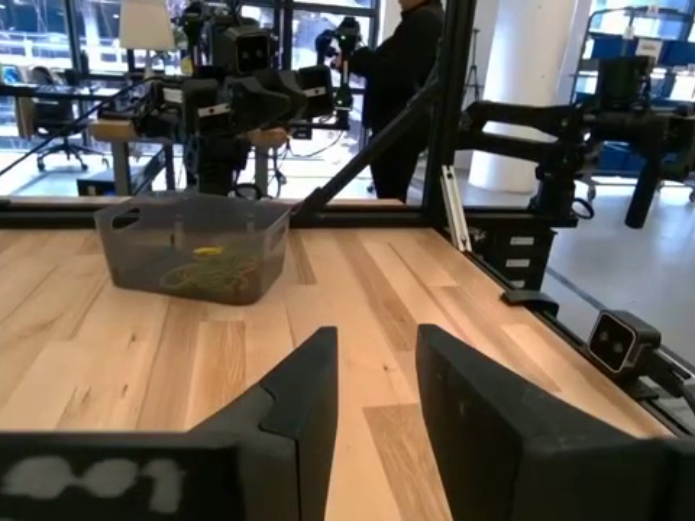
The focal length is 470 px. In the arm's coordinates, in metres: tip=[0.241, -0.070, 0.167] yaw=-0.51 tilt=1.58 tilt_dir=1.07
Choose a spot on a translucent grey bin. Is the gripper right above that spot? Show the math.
Translucent grey bin: pixel (196, 245)
Going straight down, the gripper lands: below the picture
Error right in the picture ~ -0.153 m
Error up in the picture ~ 0.365 m
Picture right, in the arm's axes = (cos(yaw), sin(yaw)) = (cos(-0.51), sin(-0.51)) = (0.873, -0.488)
Picture up, in the arm's axes = (-sin(yaw), cos(yaw)) = (0.488, 0.873)
Move = error right * picture right + error up * picture up = -0.153 * (0.873, -0.488) + 0.365 * (0.488, 0.873) = (0.045, 0.393) m
Target = tip + move = (0.241, -0.070) + (0.045, 0.393) = (0.286, 0.323) m
Length of the move = sqrt(0.045**2 + 0.393**2) = 0.396 m
Lined up (within 0.02 m)? 0.396 >= 0.02, so no
